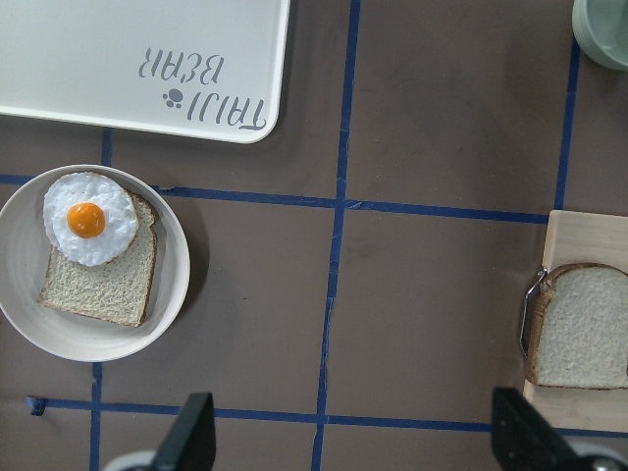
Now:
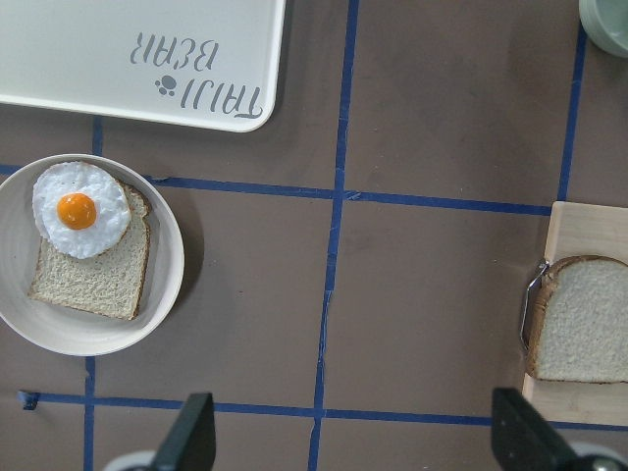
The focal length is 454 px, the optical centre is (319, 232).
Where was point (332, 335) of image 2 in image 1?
[334, 341]
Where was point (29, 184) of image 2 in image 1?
[40, 194]
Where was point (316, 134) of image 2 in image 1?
[318, 145]
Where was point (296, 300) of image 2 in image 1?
[299, 307]
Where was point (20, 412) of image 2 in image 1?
[27, 417]
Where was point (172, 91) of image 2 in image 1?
[178, 104]
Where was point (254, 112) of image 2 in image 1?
[258, 124]
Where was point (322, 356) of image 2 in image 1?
[324, 362]
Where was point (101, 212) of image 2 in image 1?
[110, 221]
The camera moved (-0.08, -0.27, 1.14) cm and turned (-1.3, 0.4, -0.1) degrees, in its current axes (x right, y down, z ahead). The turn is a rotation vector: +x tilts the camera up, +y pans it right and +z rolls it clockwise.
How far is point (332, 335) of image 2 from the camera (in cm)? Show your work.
In image 1: (334, 341)
Lens distortion: small
Without the rotation = (334, 341) rotated by (1.3, -0.4, 0.1) degrees = (331, 330)
Shift in y = 330 − 335 = -5 px, too small to triangulate
Depth ≈ 48.9 cm
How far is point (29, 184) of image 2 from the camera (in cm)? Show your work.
In image 1: (40, 194)
Lens distortion: small
Without the rotation = (40, 194) rotated by (1.3, -0.4, 0.1) degrees = (35, 183)
Shift in x = 35 − 29 = 6 px, too small to triangulate
Depth ≈ 44.0 cm
